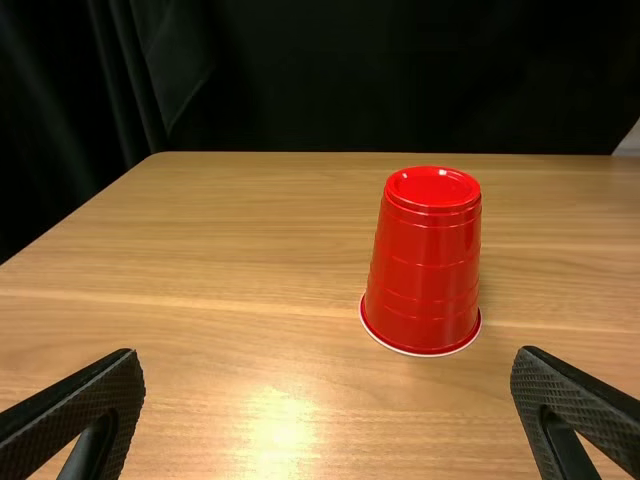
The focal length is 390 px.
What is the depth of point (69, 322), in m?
0.33
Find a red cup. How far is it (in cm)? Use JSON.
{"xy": [418, 305], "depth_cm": 25.7}
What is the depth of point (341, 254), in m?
0.39
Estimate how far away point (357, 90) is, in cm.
61.0
